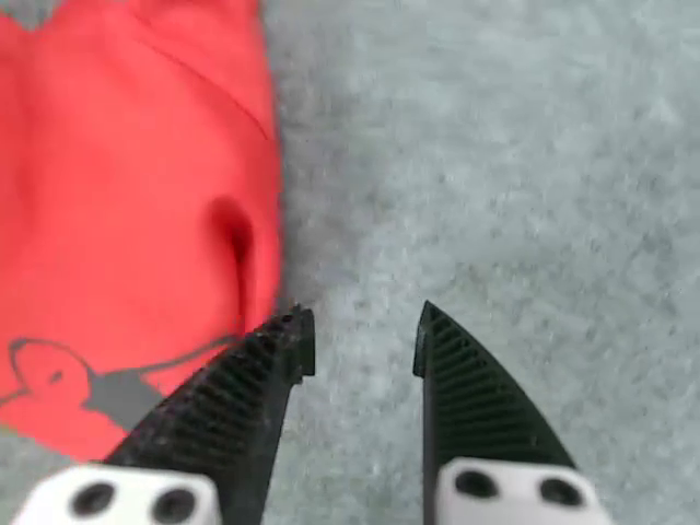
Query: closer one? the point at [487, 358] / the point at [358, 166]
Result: The point at [487, 358]
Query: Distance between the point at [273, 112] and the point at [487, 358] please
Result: ~13.1 centimetres
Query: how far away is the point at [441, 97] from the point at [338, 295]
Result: ~9.2 centimetres
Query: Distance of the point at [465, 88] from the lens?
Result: ~20.2 centimetres
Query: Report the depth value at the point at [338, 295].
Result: ~21.5 centimetres
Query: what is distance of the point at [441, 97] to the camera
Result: ~20.1 centimetres
